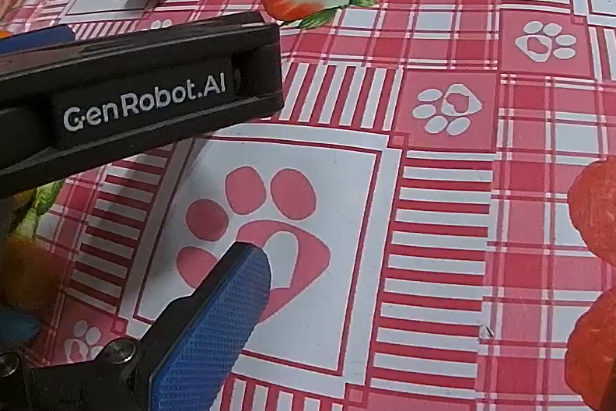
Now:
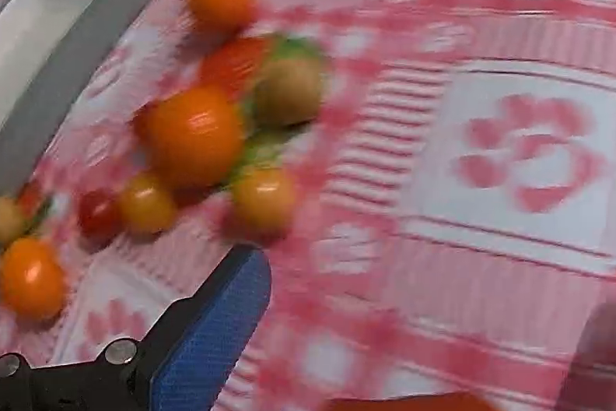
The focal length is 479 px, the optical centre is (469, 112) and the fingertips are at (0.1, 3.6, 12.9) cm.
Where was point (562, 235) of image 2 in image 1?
[284, 349]
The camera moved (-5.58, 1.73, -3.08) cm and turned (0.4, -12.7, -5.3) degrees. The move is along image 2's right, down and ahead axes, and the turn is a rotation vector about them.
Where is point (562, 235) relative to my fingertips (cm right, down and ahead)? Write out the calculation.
In image 1: (284, 349)
Lens distortion: too large to triangulate
Depth by eye ≈ 13.9 cm
Right of the camera ≈ 2.8 cm
Down from the camera ≈ 3.7 cm
Offset = (right, down, depth) − fingertips = (2.8, 3.7, 13.9) − (0.1, 3.6, 12.9) = (2.7, 0.1, 1.0) cm
Between the fingers? maybe
